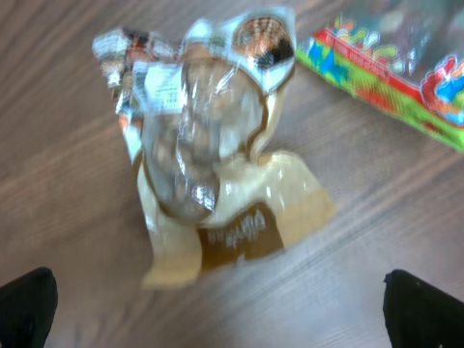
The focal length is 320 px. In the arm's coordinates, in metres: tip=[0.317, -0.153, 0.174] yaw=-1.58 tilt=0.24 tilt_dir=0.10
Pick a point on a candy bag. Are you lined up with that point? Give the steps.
Candy bag: at (236, 201)
Where the gripper would land: (220, 176)
Error right in the picture: about 0.013 m
Error up in the picture: about -0.021 m
Picture right, in the arm's axes = (cos(yaw), sin(yaw)) = (cos(-1.58), sin(-1.58)) = (-0.009, -1.000)
Picture up, in the arm's axes = (-sin(yaw), cos(yaw)) = (1.000, -0.009)
Move = error right * picture right + error up * picture up = 0.013 * (-0.009, -1.000) + (-0.021) * (1.000, -0.009) = (-0.021, -0.013) m
Goal = tip + move = (0.317, -0.153) + (-0.021, -0.013) = (0.296, -0.166) m
Length of the move = sqrt((-0.021)^2 + (-0.013)^2) = 0.025 m
Lined up (within 0.02 m)? 0.025 >= 0.02, so no
